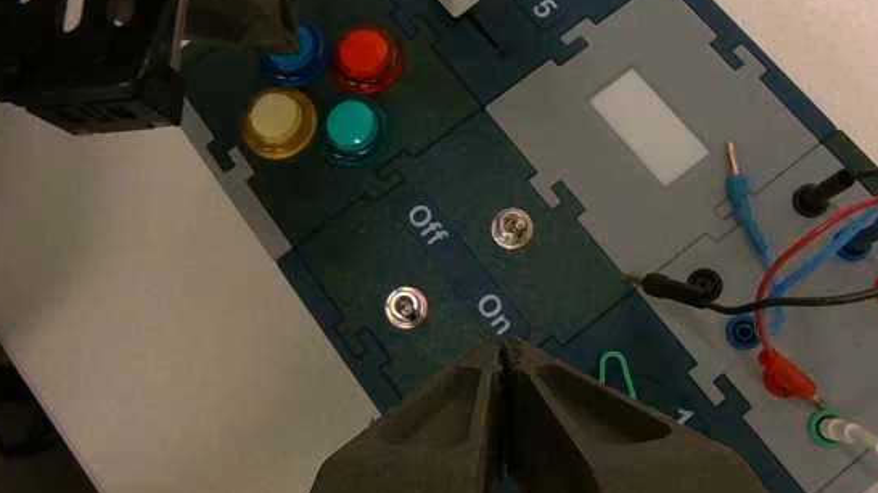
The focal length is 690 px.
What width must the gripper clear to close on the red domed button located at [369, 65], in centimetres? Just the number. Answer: 2.8
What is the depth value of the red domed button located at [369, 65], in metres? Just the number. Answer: 0.287
